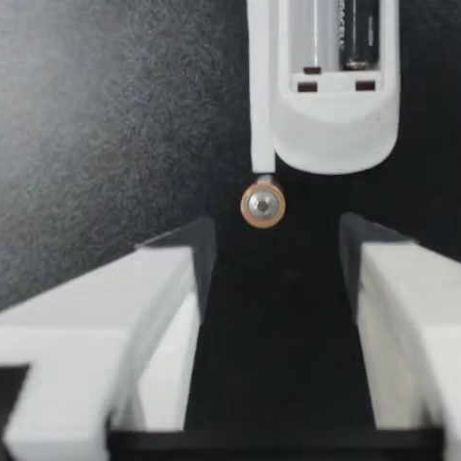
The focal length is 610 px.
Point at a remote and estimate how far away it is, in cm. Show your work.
Position in the image: (330, 124)
Opposite edges: (251, 87), (400, 87)
Size in pixels = 400 - 251 = 149 px
Physical size ~ 5.7 cm
Distance = focal length * physical size / size in pixels = 610 * 5.7 / 149 = 23.3 cm
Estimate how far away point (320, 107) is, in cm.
21.3
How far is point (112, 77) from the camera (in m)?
0.23
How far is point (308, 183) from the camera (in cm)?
24.0
